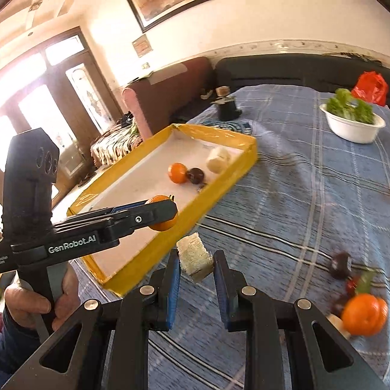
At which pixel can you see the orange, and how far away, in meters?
[164, 225], 0.166 meters

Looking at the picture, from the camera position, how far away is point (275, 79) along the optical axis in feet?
3.885

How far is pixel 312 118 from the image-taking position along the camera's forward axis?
36.2 centimetres

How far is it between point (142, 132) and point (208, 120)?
1112mm

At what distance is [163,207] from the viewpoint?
16.0 centimetres

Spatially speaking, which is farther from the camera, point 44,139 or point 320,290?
point 320,290

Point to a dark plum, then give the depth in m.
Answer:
(340,264), 0.130 m

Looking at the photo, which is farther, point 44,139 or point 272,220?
point 272,220

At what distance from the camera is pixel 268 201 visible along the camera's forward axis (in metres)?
0.241

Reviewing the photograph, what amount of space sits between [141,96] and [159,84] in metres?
0.202

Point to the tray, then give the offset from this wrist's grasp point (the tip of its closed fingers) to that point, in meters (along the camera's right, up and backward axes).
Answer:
[222, 186], offset (0.037, 0.057, -0.130)

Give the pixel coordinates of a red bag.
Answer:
(370, 87)

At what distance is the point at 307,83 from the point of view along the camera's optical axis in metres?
1.019

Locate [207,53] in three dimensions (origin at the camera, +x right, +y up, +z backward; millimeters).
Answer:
(128, 1502, -1532)

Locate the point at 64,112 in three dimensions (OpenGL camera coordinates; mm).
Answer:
(-2055, 1361, -2172)

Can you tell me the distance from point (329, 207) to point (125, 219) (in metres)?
0.231

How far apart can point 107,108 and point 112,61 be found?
87.9 centimetres

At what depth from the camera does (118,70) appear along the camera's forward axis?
2.334m

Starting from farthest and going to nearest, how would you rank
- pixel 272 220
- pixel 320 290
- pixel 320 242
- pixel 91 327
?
pixel 272 220 > pixel 320 242 > pixel 320 290 > pixel 91 327

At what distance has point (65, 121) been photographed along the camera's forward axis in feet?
7.343

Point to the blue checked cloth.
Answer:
[302, 210]

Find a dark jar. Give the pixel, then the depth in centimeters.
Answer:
(227, 105), 44.4 centimeters

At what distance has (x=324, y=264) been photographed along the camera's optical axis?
5.96 inches
